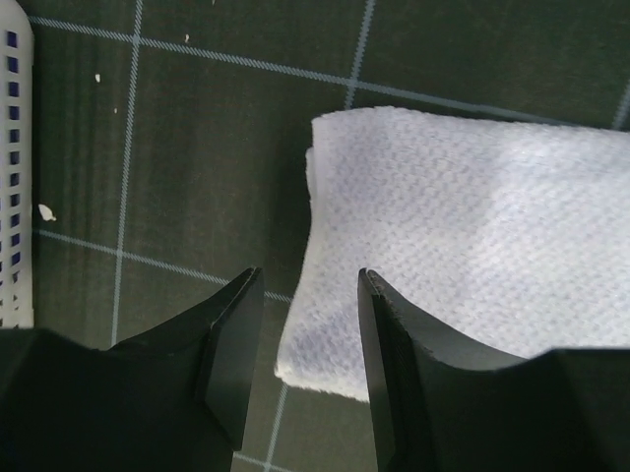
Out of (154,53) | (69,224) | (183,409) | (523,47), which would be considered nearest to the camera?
(183,409)

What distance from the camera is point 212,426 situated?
8.1 cm

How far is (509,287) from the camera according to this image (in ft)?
0.53

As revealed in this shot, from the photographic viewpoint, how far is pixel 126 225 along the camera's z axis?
204mm

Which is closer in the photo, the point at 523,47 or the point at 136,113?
the point at 523,47

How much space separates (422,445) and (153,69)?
189 mm

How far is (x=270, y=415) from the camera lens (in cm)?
21.7

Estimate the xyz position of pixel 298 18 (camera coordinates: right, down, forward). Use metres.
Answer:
(-0.008, -0.094, 0.165)

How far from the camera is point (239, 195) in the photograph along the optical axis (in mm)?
189

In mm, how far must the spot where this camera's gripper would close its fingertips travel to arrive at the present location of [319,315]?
27

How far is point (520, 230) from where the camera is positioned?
15.7 cm

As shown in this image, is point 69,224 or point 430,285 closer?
point 430,285

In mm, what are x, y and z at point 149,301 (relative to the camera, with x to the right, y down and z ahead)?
(-93, 37, 213)

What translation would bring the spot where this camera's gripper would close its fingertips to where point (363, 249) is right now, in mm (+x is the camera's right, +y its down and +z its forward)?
(23, -12, 17)

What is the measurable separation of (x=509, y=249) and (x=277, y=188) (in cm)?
10.6

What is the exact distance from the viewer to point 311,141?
177 millimetres

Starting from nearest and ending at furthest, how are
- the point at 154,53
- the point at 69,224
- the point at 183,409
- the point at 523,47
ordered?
1. the point at 183,409
2. the point at 523,47
3. the point at 154,53
4. the point at 69,224

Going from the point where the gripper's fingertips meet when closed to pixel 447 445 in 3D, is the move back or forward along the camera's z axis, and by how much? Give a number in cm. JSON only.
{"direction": "back", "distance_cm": 8.8}

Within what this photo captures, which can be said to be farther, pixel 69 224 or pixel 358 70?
pixel 69 224

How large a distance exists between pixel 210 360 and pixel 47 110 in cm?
18.9

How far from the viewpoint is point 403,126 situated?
15.4 cm

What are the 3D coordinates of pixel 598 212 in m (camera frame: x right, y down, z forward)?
(0.113, -0.009, 0.153)

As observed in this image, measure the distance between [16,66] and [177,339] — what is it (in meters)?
0.17

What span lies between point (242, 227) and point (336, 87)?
8.0 cm

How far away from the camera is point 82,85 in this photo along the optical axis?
0.621 feet

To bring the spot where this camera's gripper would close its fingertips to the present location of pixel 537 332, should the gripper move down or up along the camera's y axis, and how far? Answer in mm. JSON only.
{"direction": "down", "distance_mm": 23}

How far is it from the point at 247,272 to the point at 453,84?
0.12 meters
